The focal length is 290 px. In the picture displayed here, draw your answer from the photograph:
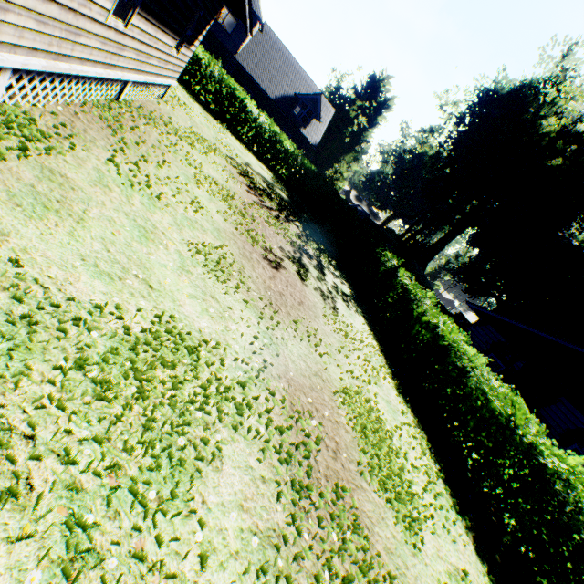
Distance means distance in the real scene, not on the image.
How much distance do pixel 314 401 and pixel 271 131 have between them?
807 inches

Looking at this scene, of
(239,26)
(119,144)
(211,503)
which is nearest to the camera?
(211,503)

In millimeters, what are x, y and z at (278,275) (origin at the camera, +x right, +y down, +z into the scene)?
(-371, -473, 8180)

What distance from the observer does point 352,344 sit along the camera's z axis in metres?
8.59

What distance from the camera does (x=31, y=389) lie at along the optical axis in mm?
2428

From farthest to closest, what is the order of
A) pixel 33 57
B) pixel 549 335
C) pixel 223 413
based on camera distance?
pixel 549 335 → pixel 33 57 → pixel 223 413

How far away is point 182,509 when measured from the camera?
2.54 m

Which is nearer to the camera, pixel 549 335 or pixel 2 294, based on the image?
pixel 2 294

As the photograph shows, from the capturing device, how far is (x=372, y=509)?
14.1 feet

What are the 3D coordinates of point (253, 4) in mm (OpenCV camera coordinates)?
(-3198, -23740, 24078)

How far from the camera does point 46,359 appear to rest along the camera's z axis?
265 centimetres

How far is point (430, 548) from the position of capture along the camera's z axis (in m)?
4.67

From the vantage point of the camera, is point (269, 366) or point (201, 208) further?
point (201, 208)

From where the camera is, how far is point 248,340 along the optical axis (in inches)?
201

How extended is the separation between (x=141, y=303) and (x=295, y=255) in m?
7.45

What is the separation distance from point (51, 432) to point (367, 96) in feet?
239

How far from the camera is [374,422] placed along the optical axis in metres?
6.07

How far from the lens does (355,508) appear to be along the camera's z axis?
13.3 ft

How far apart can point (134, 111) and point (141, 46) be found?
189cm

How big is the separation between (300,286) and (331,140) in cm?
6089

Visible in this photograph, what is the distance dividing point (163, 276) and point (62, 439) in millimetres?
2750

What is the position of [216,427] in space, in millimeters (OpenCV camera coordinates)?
(-861, 1550, 3340)

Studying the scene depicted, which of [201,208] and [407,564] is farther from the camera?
[201,208]
